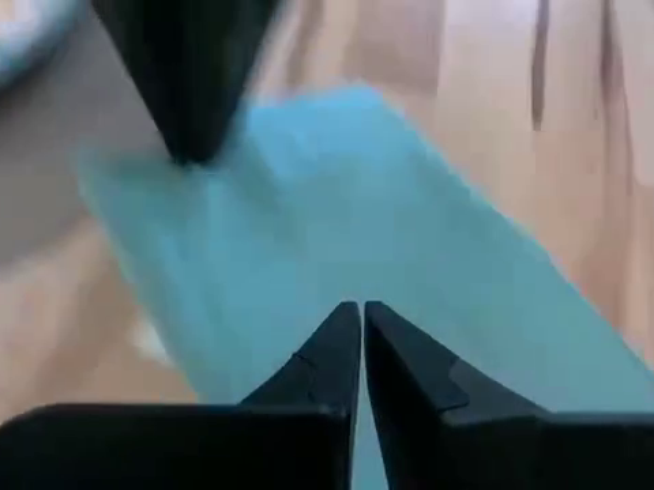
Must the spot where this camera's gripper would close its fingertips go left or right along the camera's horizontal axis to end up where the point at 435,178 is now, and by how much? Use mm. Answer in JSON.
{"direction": "right", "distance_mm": 39}

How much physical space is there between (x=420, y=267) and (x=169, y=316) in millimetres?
99

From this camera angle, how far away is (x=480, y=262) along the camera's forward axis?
179mm

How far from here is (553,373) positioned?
0.162 m

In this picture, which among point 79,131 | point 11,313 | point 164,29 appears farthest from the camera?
point 79,131

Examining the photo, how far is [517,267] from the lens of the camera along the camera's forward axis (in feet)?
0.589

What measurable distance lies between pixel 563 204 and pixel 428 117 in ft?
0.240

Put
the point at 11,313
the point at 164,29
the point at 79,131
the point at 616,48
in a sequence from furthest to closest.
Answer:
1. the point at 616,48
2. the point at 79,131
3. the point at 11,313
4. the point at 164,29

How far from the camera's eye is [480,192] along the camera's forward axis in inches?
7.74

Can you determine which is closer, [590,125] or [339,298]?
[339,298]

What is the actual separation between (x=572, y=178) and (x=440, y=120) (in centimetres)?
6.6

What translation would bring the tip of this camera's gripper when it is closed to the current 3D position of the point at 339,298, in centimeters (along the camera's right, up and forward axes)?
(-0.4, -0.1, 6.1)

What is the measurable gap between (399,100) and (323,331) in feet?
0.533

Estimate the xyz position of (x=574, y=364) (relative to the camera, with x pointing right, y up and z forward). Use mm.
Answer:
(92, -44, 164)

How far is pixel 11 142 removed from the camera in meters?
0.197

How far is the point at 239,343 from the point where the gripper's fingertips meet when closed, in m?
0.069

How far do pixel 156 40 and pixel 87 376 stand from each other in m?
0.116

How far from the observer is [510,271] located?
0.178 meters

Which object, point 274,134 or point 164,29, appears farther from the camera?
point 274,134

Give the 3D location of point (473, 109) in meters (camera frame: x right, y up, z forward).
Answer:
(0.072, 0.067, 0.219)

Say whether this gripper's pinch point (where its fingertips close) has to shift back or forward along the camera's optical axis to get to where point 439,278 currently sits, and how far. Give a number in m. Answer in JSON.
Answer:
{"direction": "forward", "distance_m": 0.066}

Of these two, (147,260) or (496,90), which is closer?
(147,260)

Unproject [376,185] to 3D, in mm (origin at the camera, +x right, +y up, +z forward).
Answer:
(22, 26, 192)

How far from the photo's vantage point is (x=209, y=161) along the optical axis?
0.141 metres

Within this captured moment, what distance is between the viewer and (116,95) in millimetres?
208

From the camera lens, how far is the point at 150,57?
0.385ft
